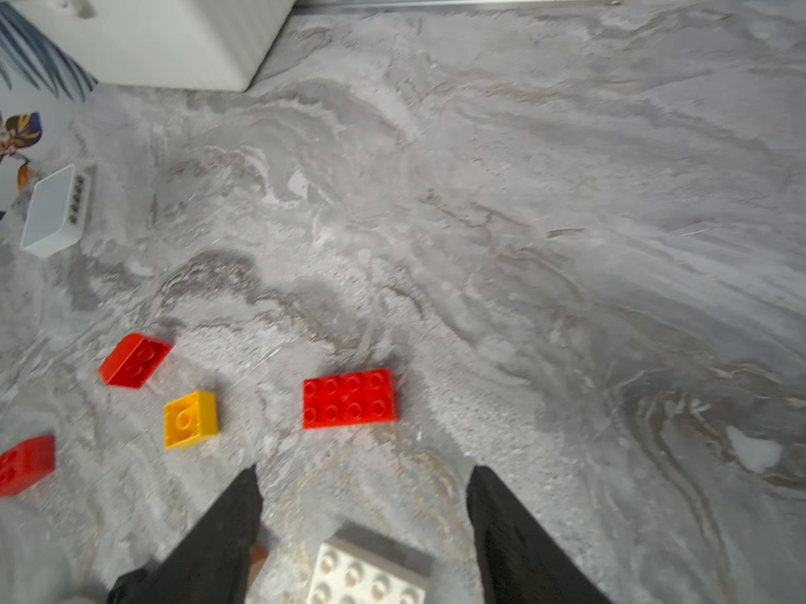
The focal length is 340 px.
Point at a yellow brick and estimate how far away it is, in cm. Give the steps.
Pixel: (190, 413)
Edge pixels: (165, 422), (216, 417)
Size in pixels = sqrt((216 - 165)^2 + (422 - 417)^2) = 51 px
Actual size: about 4.1 cm
Distance from the camera = focal length * actual size / size in pixels = 340 * 4.1 / 51 = 27.3 cm
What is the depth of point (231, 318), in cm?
30.0
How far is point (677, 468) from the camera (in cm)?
18.2
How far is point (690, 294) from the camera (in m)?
0.21
